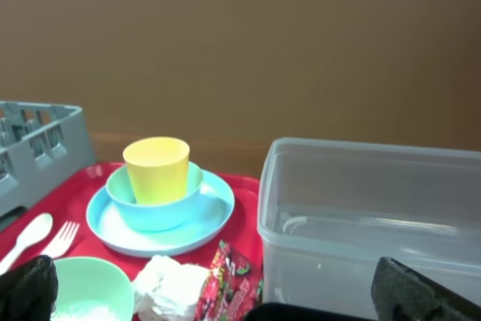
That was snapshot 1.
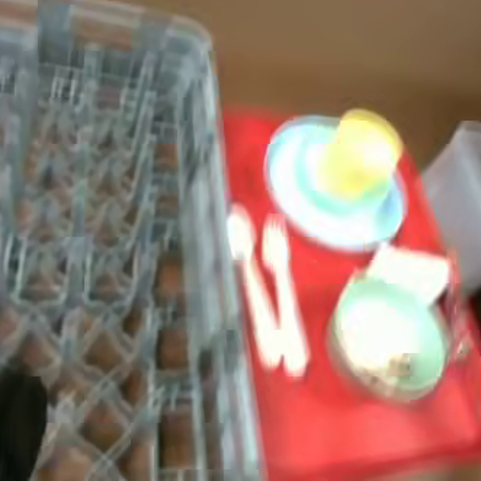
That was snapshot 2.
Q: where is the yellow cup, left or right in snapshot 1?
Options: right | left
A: left
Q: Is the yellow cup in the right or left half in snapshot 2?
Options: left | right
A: right
